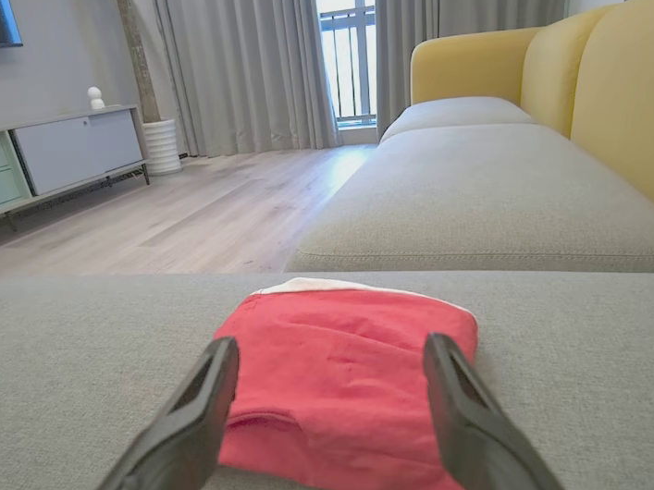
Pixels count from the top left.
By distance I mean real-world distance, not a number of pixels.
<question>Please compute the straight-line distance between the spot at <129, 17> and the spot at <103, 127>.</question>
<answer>Around 102 cm.</answer>
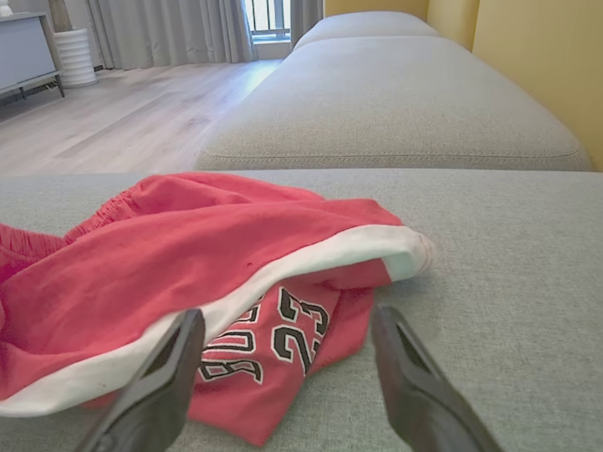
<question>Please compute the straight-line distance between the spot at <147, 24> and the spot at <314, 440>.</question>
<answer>Around 415 cm.</answer>
